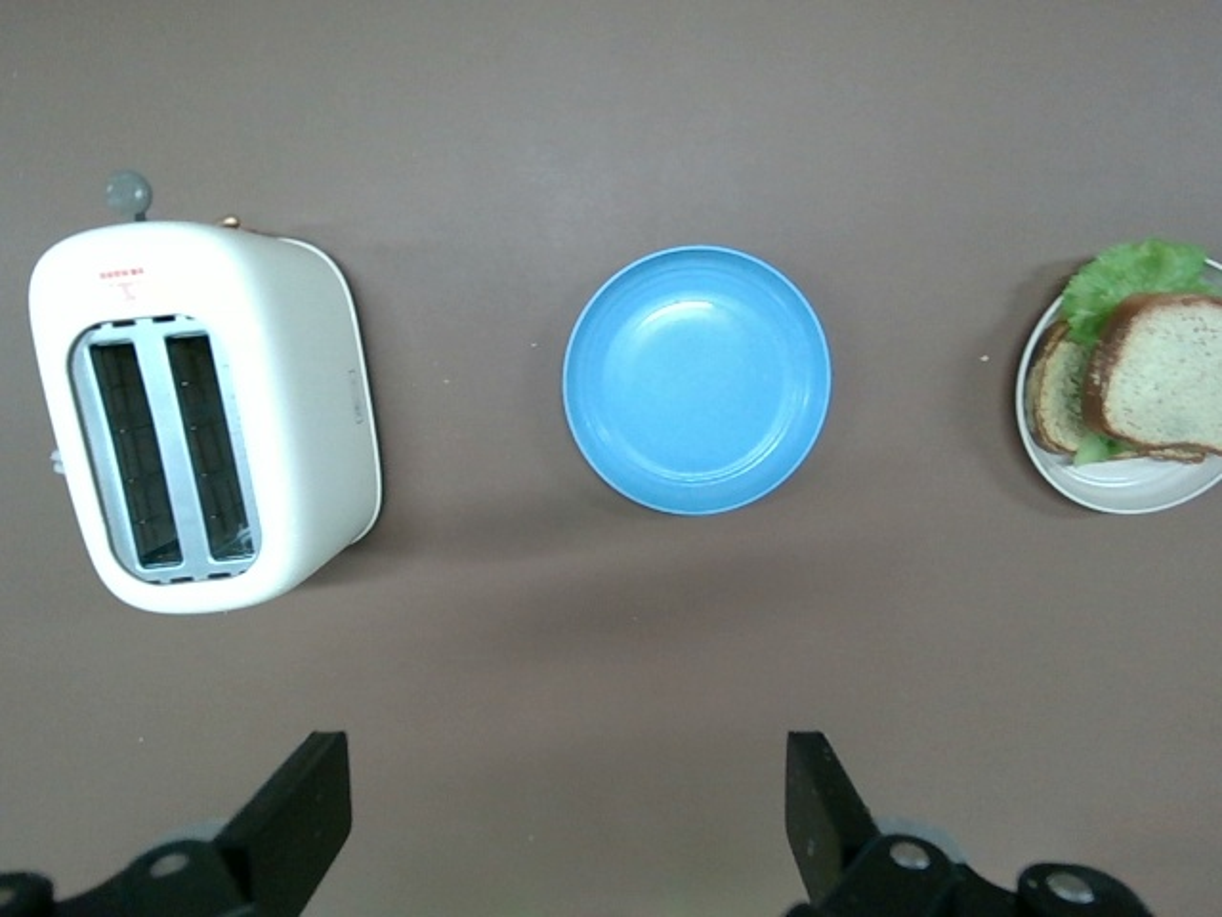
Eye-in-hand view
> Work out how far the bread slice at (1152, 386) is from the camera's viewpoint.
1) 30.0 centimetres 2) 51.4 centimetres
2) 51.4 centimetres
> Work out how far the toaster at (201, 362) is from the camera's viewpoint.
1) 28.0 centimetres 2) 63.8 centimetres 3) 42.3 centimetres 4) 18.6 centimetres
3) 42.3 centimetres
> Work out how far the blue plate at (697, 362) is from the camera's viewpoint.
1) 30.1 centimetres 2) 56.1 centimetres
2) 56.1 centimetres
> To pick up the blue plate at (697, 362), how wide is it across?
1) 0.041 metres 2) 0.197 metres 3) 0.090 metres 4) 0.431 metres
2) 0.197 metres
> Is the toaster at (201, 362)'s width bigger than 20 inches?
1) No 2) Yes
1) No
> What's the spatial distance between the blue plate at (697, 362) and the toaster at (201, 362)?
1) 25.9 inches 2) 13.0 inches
2) 13.0 inches
